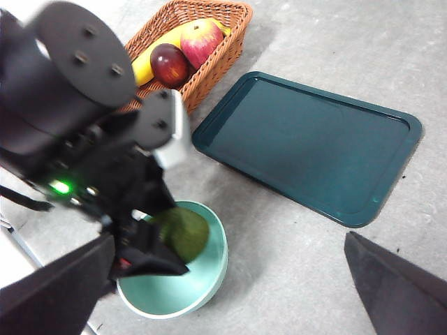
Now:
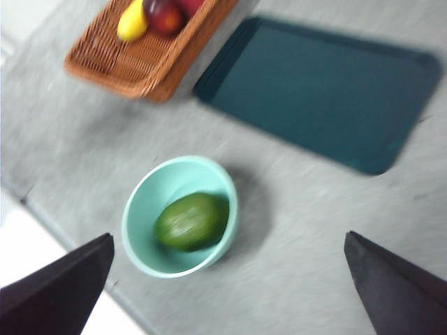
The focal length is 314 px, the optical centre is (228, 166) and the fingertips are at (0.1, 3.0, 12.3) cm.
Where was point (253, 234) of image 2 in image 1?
[240, 280]
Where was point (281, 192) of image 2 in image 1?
[269, 240]
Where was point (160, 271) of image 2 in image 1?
[148, 313]
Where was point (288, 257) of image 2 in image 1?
[273, 304]
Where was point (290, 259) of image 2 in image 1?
[275, 307]
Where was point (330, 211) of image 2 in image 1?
[314, 260]
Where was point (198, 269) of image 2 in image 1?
[184, 312]
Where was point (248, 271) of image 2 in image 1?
[234, 318]
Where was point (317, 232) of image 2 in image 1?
[301, 281]
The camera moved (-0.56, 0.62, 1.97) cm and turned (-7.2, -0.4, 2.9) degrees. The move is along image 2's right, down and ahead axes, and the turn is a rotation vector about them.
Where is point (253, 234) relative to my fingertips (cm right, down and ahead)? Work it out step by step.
Same point in image 1: (240, 280)
Lens distortion: small
Corrected for the turn = (240, 280) rotated by (7.2, 0.4, -2.9) degrees = (246, 236)
Disparity in x = 246 - 253 = -7 px, too small to triangulate
Depth by eye ~ 32.8 cm
Right of the camera = (x - centre x) * depth / focal length = (253 - 228) * 32.8 / 314 = 2.6 cm
Down from the camera = (y - centre y) * depth / focal length = (234 - 166) * 32.8 / 314 = 7.1 cm
From the fingertips = (right, down, depth) - fingertips = (2.6, 7.1, 32.8) - (0.1, 3.0, 12.3) = (2.5, 4.1, 20.5) cm
Between the fingers? no
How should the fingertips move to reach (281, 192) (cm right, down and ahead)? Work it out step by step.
Same point in image 1: (269, 240)
Lens distortion: small
Corrected for the turn = (269, 240) rotated by (7.2, 0.4, -2.9) degrees = (273, 197)
Disparity in x = 273 - 281 = -8 px, too small to triangulate
Depth by eye ~ 33.7 cm
Right of the camera = (x - centre x) * depth / focal length = (281 - 228) * 33.7 / 314 = 5.7 cm
Down from the camera = (y - centre y) * depth / focal length = (192 - 166) * 33.7 / 314 = 2.8 cm
From the fingertips = (right, down, depth) - fingertips = (5.7, 2.8, 33.7) - (0.1, 3.0, 12.3) = (5.6, -0.2, 21.4) cm
Between the fingers? no
